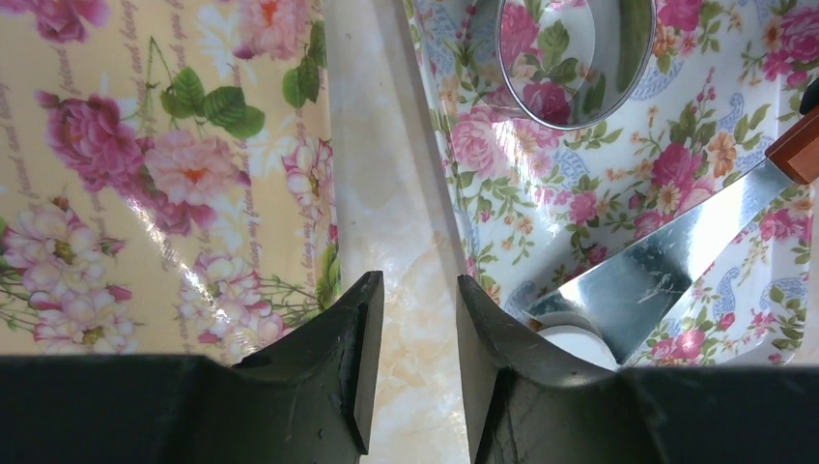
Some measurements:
Query: How far must I translate sideways so my jaws align with the floral tray near column 561, row 193? Measure in inches.
Result: 3.0 right
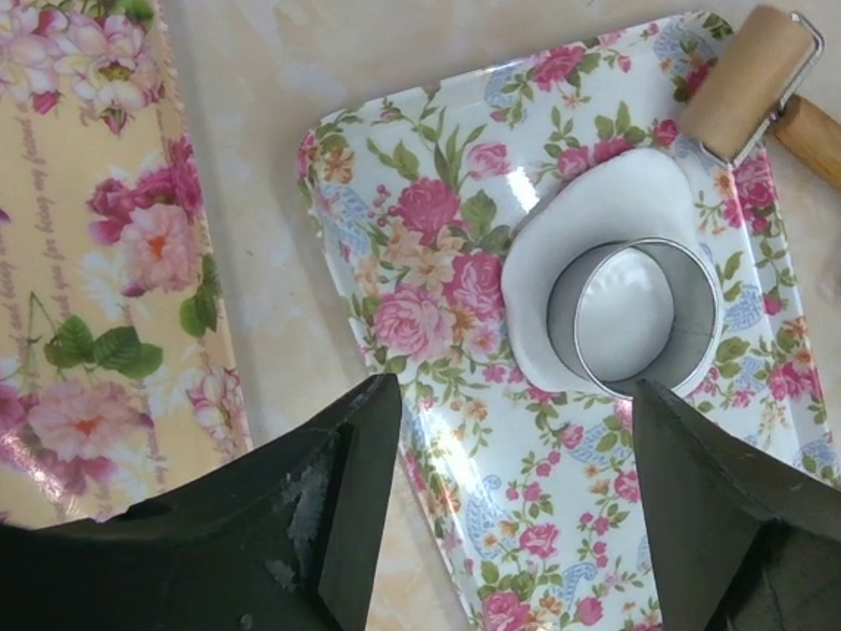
Query: How far must I translate sideways so my jaws align with the floral tray near column 429, row 165? Measure in inches.
Result: 1.4 left
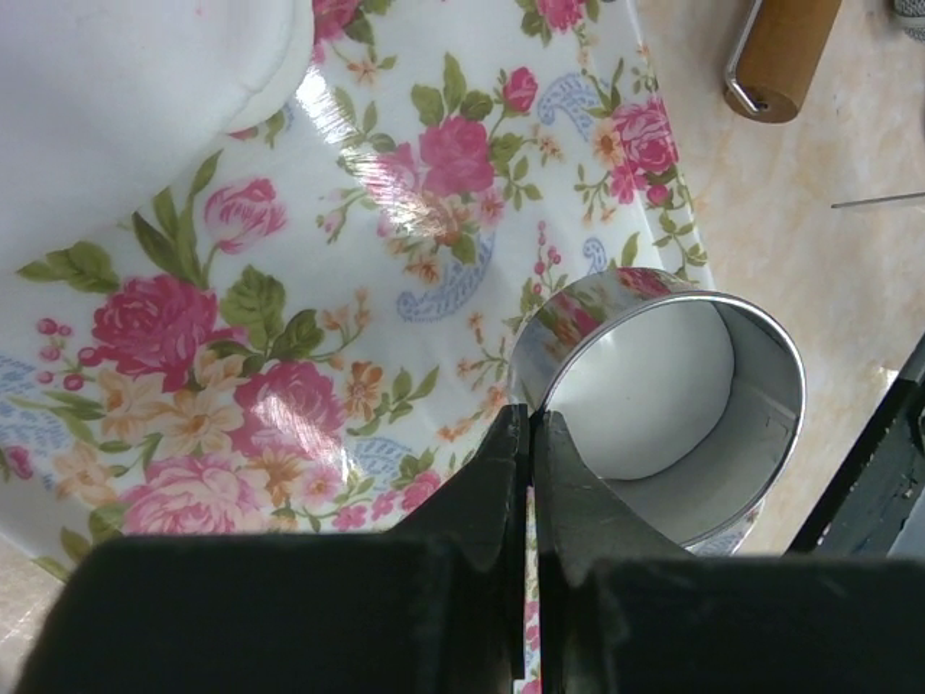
Query: How far must I translate sideways so my jaws align with the floral tray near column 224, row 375? Measure in inches.
Result: 3.1 left
